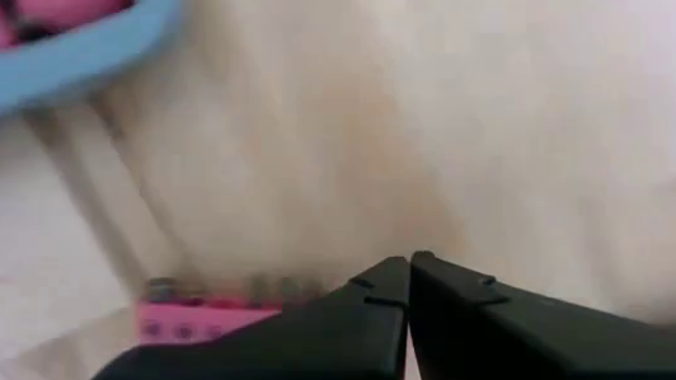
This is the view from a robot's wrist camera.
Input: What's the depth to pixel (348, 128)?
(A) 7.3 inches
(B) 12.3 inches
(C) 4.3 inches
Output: (C)
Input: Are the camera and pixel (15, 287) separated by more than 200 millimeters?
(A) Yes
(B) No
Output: (B)
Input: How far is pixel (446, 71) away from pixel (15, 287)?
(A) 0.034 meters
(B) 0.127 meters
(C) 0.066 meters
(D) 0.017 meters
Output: (B)
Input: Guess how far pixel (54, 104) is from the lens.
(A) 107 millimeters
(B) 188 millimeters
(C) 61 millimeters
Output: (A)
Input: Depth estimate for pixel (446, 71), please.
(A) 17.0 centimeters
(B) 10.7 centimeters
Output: (B)
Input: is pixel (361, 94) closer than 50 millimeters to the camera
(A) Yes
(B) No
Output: (B)
